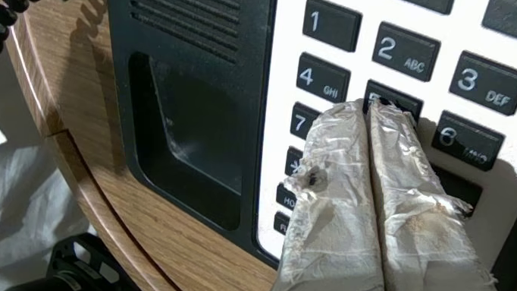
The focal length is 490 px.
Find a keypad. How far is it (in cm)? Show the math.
Pixel: (331, 23)
Endpoints: (304, 13), (357, 33)
Size in pixels = sqrt((357 - 304)^2 + (33 - 13)^2) = 57 px
Real size: about 1.5 cm
Distance from the camera = focal length * real size / size in pixels = 490 * 1.5 / 57 = 12.9 cm
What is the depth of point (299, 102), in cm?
13.5
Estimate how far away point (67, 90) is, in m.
0.266
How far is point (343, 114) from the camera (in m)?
0.117
